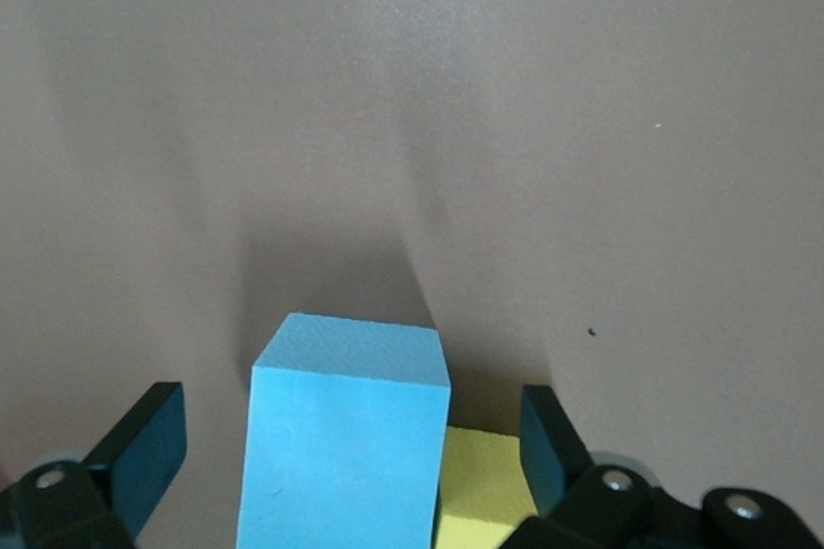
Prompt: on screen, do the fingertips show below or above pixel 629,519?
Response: above

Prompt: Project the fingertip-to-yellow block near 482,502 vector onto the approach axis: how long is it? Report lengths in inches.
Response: 0.7 inches

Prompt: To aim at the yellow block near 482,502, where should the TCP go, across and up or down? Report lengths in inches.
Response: 1.6 inches right, then 1.4 inches down

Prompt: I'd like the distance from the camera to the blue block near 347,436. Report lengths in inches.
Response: 6.6 inches

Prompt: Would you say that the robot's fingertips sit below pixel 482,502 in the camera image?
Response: no

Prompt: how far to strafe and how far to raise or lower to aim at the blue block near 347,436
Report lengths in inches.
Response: 0.1 inches left, then 0.2 inches down

